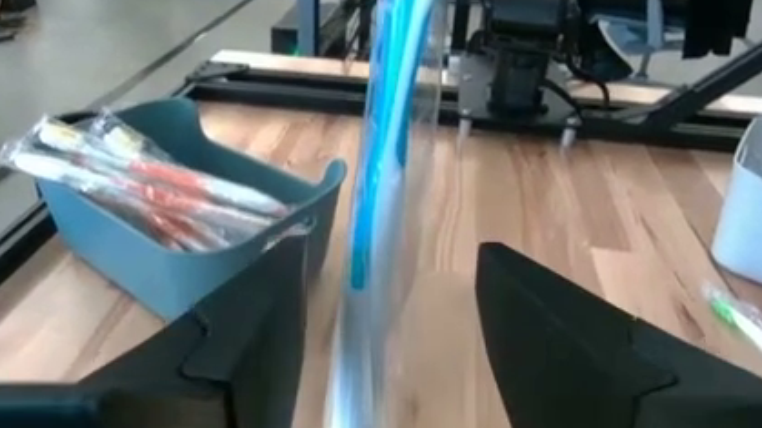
- How far ahead of your fingertips is the teal bin at <186, 206>, counting only the way the gripper faces?
- Roughly 256 mm ahead of the tips.
- Is the teal bin at <186, 206> sitting left or right of the fingertips?
- Left, I think.
